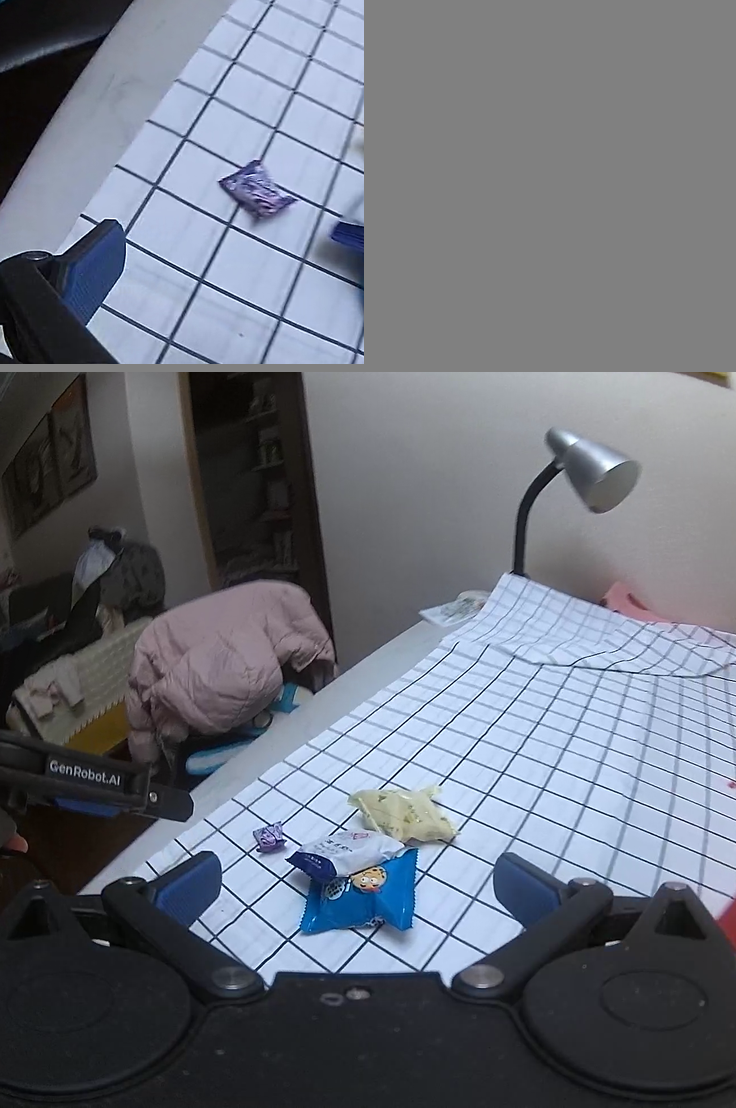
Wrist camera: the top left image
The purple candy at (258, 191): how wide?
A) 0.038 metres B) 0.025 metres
B)

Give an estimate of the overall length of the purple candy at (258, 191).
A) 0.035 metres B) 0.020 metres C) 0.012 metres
A)

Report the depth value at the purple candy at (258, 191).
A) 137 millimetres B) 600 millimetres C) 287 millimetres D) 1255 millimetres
C)

